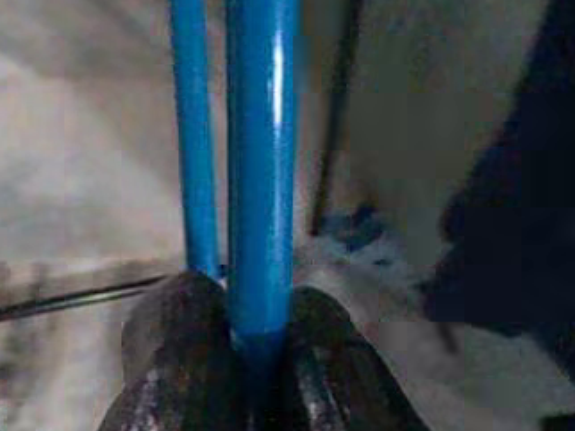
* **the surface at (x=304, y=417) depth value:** 69 millimeters
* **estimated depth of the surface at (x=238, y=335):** 78 millimeters
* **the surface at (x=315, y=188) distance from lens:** 984 millimeters
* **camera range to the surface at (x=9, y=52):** 980 millimeters
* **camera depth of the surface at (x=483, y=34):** 686 millimeters
